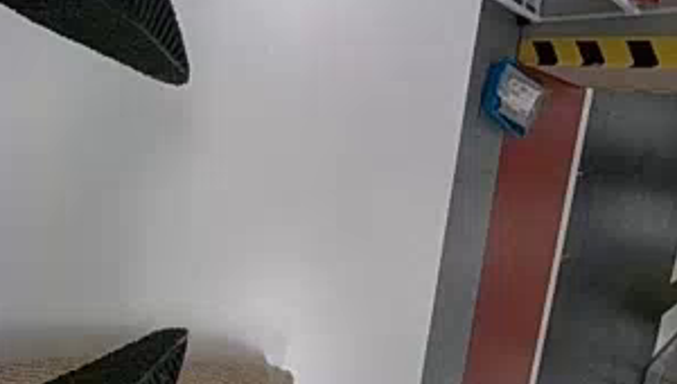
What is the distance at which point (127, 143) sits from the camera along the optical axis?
26.7 cm

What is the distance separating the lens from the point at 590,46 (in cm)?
184.5

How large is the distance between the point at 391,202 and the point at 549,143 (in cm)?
229.7

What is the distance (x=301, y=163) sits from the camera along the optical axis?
1.138ft

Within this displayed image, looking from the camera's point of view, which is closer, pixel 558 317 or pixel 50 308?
pixel 50 308

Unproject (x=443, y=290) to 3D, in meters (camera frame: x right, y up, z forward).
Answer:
(0.441, -0.412, 2.009)

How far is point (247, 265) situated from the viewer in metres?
0.331

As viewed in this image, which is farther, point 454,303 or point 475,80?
point 454,303

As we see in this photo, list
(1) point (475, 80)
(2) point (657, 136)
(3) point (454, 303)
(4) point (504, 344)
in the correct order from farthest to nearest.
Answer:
(2) point (657, 136)
(4) point (504, 344)
(3) point (454, 303)
(1) point (475, 80)

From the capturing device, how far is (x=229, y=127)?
30.5 centimetres

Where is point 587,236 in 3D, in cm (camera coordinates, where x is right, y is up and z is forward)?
(165.9, -29.2, 310.7)

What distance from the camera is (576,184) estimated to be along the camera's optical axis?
2.824 meters

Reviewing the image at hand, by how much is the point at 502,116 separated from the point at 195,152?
1.848 m

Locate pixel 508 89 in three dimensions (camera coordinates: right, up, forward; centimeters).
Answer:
(67.6, 40.7, 189.5)

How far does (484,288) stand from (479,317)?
0.486ft

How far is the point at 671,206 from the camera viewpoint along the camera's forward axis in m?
4.682

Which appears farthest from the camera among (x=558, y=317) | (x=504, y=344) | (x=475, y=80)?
(x=558, y=317)

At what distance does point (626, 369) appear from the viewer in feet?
15.015

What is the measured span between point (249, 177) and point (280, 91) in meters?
0.059

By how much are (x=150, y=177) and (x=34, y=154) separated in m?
0.055

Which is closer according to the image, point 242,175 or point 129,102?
point 129,102

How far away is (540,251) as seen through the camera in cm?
258.9

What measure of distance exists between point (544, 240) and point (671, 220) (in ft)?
10.512
